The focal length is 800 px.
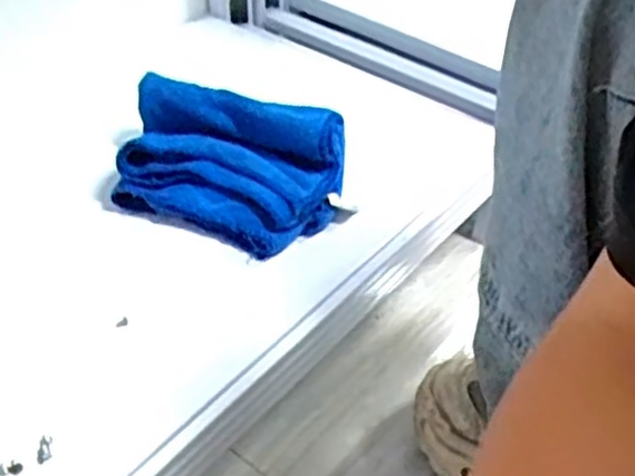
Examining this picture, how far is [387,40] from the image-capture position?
906 millimetres

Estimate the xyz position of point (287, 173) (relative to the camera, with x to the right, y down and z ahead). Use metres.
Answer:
(-0.024, -0.051, 0.639)

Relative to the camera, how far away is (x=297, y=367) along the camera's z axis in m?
0.581

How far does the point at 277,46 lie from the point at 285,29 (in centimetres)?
6.1

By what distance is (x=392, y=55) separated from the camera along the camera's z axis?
0.903m

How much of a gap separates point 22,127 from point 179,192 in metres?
0.621

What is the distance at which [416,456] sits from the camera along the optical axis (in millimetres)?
662

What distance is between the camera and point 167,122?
0.672 metres

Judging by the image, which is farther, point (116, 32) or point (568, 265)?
point (116, 32)

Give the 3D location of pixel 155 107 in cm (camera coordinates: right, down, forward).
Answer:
(-13.5, -10.9, 67.0)

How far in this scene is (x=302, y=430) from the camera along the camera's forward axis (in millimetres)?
670

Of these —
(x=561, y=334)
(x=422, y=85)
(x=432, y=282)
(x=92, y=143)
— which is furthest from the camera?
(x=92, y=143)

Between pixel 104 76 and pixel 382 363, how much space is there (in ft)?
2.281

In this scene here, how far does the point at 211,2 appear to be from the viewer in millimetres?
990

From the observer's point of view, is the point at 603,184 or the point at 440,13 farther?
the point at 440,13

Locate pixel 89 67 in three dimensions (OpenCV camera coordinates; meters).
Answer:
(-0.329, -0.247, 1.157)

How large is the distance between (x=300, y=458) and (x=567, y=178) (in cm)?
35.7

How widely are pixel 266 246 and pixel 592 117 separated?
0.298 metres

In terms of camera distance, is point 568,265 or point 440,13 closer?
point 568,265

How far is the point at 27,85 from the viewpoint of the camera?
1.100 m

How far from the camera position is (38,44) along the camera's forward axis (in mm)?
1026

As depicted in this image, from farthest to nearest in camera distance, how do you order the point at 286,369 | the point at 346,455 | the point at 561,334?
the point at 346,455, the point at 286,369, the point at 561,334

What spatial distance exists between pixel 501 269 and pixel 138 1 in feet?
2.565
